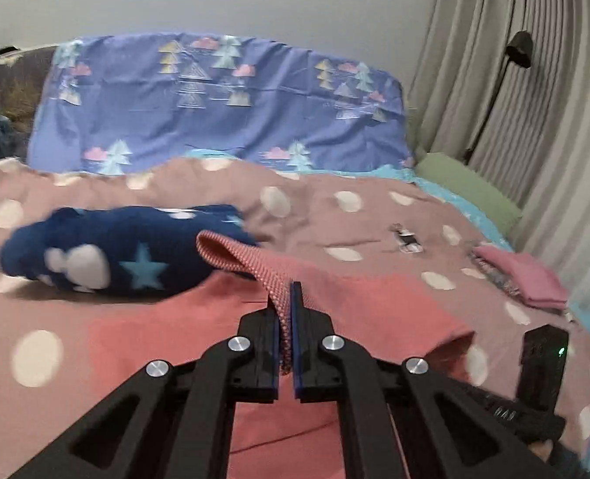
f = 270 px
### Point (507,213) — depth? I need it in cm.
approximately 80.7 centimetres

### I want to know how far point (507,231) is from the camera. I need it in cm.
approximately 80.9 centimetres

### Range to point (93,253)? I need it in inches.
approximately 9.5 inches

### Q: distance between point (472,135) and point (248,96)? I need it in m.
approximately 1.069 metres

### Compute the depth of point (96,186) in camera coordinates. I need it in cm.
approximately 46.0 centimetres

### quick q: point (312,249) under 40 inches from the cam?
yes

